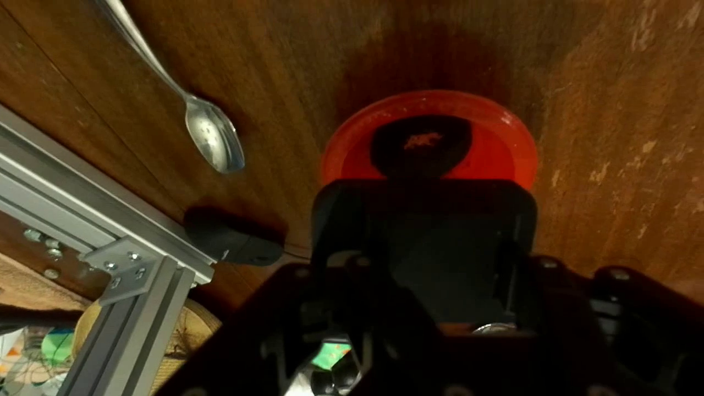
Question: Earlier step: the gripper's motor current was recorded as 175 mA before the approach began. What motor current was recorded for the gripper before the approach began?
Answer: 175 mA

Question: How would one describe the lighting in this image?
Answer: Dim, with deep shadows.

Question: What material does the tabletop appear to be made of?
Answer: The tabletop appears to be made of wood.

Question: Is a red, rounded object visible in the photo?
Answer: Yes, a red, rounded object is visible.

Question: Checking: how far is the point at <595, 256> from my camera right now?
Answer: about 0.429 m

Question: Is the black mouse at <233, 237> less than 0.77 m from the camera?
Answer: yes

